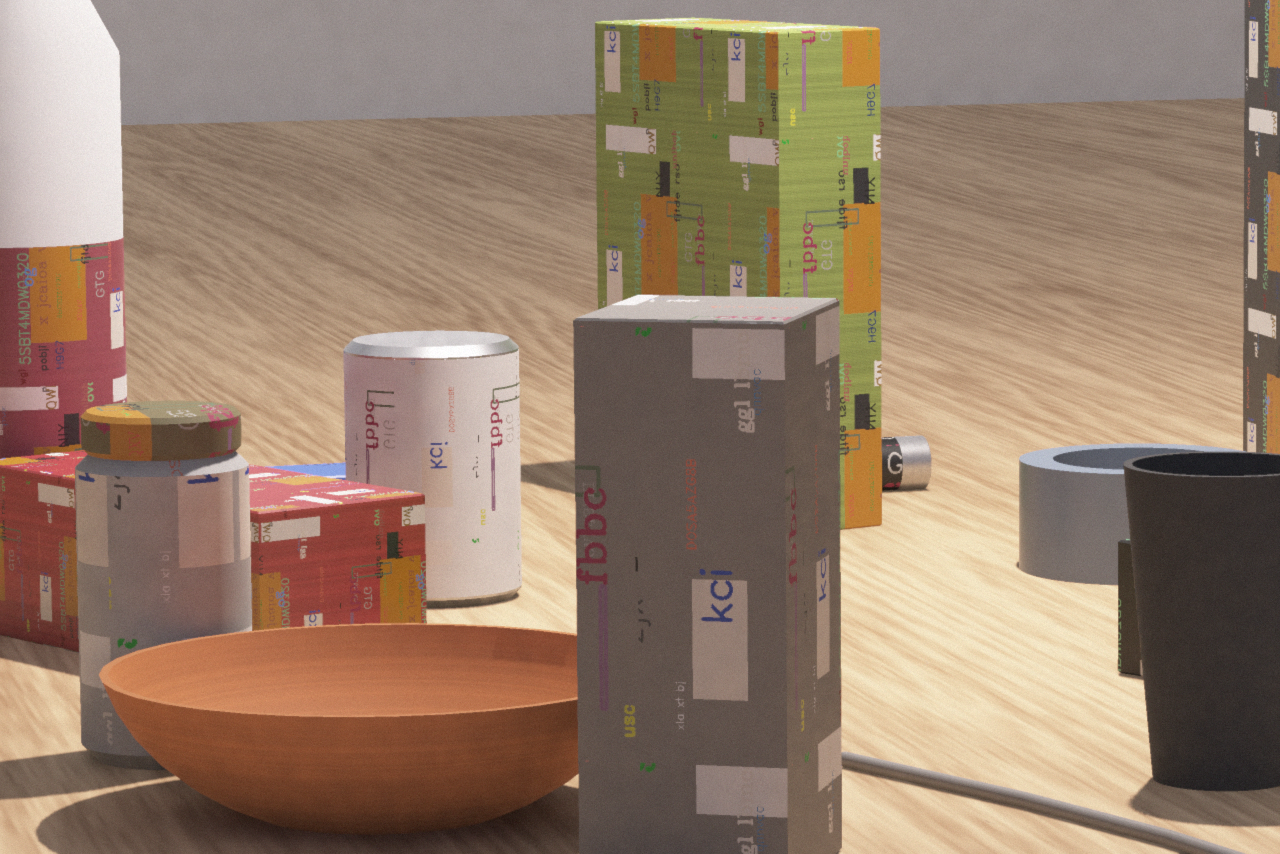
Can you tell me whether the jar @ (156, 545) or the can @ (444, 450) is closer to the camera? the jar
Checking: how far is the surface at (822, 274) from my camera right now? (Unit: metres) 2.37 meters
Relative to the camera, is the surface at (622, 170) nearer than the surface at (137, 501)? no
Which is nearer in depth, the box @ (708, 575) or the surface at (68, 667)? the box @ (708, 575)
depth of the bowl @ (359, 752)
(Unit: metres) 1.65 meters
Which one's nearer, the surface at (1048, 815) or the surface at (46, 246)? the surface at (1048, 815)
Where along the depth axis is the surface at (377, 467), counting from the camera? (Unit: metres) 2.17 meters
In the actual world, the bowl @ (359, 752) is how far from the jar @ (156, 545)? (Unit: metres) 0.18 meters
